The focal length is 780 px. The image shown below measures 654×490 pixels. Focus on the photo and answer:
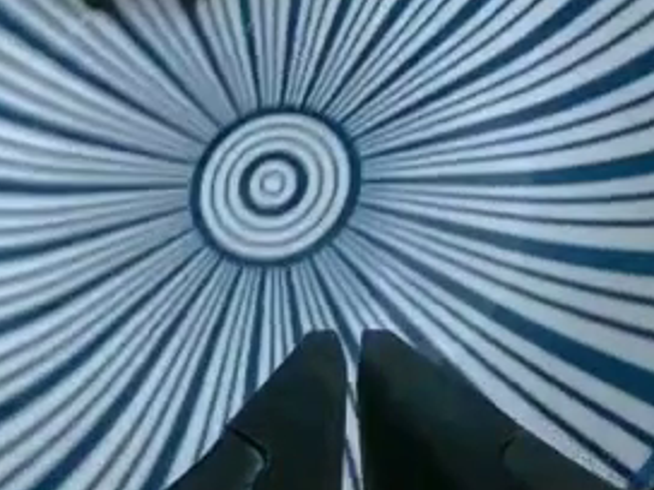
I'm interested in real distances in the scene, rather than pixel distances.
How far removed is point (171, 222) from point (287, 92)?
0.151 ft

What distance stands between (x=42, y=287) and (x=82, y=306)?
12 mm

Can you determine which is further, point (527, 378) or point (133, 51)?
point (133, 51)

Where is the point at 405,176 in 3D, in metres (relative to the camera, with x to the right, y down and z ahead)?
(0.019, -0.017, 0.191)

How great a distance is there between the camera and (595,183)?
0.171 meters

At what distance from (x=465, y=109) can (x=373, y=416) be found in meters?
0.115

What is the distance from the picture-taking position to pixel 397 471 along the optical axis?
83 mm

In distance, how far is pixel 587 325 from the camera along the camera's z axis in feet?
0.519

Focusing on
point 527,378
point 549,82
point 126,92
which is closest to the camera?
point 527,378

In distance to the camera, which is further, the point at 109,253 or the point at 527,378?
the point at 109,253

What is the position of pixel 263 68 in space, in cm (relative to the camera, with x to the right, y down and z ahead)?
(-1.7, -4.8, 21.2)

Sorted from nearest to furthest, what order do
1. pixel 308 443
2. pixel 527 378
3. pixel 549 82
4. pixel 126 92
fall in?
pixel 308 443
pixel 527 378
pixel 549 82
pixel 126 92

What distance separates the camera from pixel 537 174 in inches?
6.99

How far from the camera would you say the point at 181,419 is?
0.579 ft

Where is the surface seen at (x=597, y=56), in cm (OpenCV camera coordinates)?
(6.1, -4.3, 18.0)

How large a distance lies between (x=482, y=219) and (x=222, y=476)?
12.3cm

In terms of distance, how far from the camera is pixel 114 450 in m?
0.174

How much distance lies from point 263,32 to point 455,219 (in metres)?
0.077

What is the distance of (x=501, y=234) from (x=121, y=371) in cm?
9.3

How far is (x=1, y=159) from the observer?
0.210m

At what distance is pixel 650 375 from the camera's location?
148mm

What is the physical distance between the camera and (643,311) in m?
0.155
